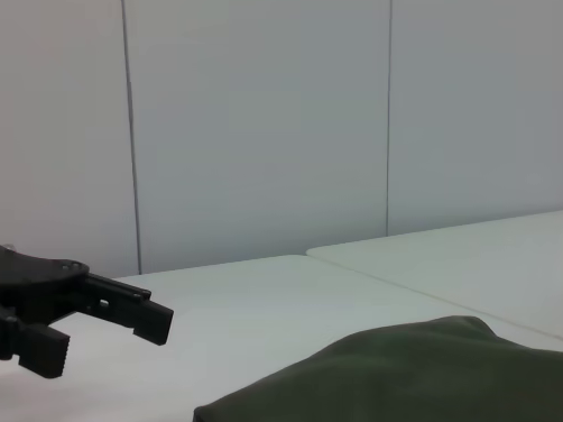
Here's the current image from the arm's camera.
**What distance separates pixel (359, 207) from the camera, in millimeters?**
1027 mm

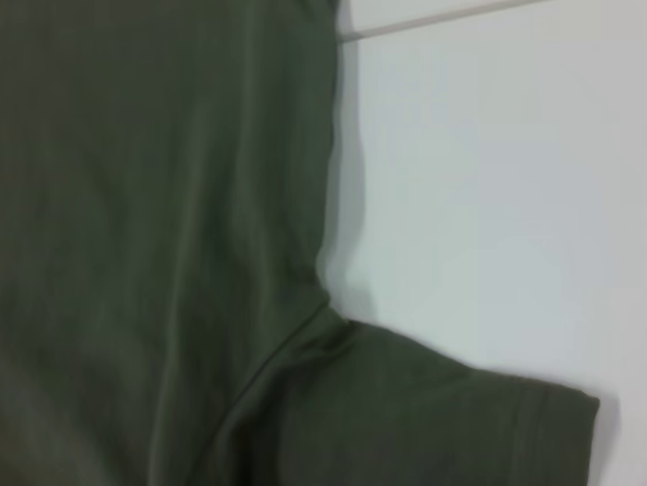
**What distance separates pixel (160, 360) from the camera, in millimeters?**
263 mm

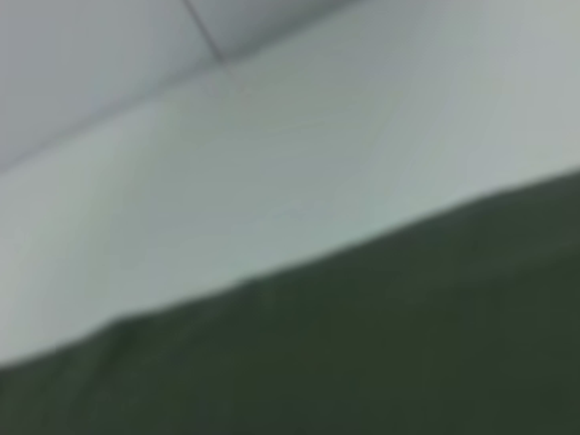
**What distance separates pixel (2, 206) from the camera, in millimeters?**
1055 mm

